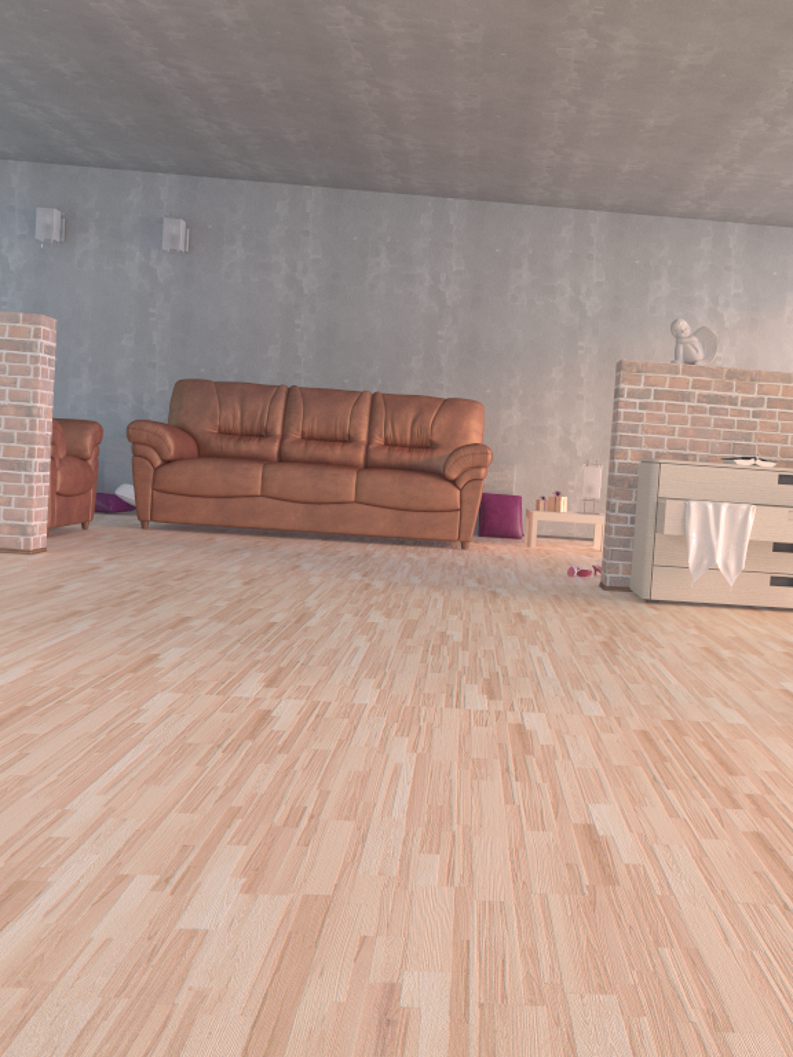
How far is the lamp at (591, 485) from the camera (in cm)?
834.1
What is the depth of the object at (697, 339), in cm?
566.0
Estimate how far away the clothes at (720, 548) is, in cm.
496.5
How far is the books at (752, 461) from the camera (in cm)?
533.2
